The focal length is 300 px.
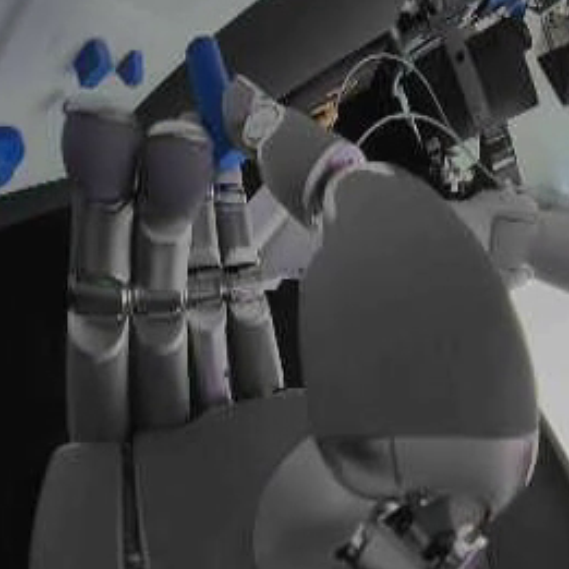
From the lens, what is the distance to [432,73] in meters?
0.940

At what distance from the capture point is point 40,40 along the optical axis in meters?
0.101

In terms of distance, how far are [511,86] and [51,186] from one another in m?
1.373

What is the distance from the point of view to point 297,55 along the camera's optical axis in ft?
1.286

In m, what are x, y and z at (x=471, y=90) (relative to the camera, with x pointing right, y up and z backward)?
(0.706, 0.549, -0.852)

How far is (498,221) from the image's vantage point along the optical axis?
13.48 inches

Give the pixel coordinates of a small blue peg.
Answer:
[210, 94]

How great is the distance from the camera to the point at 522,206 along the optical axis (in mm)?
334

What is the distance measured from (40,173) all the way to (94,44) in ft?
0.613

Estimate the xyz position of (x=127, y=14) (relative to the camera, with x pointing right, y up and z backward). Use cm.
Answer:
(-9.8, 12.9, -13.1)

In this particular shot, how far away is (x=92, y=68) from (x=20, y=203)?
0.256 metres

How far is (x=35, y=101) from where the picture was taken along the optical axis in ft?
0.465

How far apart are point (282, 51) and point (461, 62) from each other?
91.6 cm

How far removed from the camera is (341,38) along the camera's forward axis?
411mm

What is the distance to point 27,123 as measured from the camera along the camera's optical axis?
0.155m
